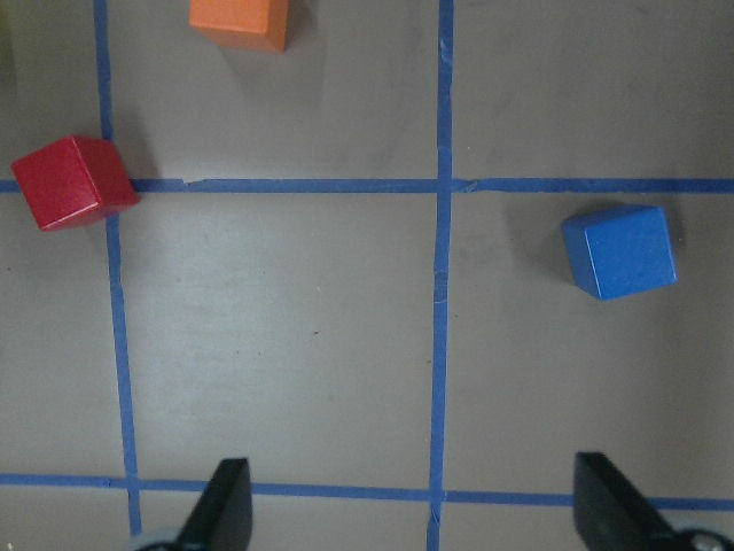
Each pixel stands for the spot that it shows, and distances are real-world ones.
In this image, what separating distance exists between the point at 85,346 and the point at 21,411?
8.3cm

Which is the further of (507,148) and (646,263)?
(507,148)

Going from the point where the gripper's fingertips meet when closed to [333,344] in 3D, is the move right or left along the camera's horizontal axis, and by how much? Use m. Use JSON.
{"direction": "left", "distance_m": 0.039}

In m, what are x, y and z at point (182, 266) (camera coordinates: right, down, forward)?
(-0.141, -0.007, 0.403)

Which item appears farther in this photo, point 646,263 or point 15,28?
point 15,28

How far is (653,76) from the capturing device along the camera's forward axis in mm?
359

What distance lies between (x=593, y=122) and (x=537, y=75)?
50 millimetres

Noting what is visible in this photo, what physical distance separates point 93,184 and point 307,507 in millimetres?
291

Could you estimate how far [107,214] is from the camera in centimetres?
38.3

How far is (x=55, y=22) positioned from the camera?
14.89 inches

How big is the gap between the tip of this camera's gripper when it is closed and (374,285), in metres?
0.24

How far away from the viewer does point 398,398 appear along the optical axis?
41.0 centimetres

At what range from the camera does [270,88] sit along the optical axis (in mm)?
376

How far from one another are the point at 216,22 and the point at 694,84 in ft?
1.03

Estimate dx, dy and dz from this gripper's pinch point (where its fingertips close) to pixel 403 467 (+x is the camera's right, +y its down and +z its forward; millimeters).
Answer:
(15, 93, 259)

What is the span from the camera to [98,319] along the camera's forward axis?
0.41 meters

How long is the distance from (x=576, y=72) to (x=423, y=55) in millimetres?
104

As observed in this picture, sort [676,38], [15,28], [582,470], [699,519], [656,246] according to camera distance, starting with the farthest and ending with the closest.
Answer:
[699,519] > [15,28] > [676,38] > [656,246] > [582,470]

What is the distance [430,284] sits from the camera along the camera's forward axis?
0.39 m

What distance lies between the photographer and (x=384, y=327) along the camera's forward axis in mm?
401

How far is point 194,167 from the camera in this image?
1.278 ft

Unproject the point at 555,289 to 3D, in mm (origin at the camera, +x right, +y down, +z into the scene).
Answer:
(135, 10, 388)

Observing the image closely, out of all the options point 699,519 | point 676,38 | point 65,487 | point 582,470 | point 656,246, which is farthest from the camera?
point 65,487

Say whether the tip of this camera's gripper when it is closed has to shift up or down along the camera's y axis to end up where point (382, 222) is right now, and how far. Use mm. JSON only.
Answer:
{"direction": "up", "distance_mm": 96}

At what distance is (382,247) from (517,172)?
10.9cm

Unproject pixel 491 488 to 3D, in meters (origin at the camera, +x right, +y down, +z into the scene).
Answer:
(0.095, 0.166, 0.417)

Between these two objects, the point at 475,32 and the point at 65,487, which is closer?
the point at 475,32
